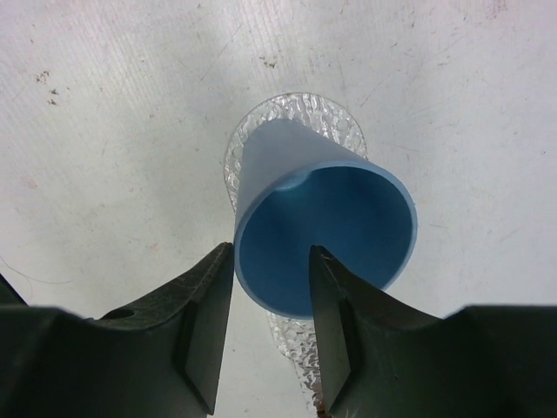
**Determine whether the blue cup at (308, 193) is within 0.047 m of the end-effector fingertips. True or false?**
False

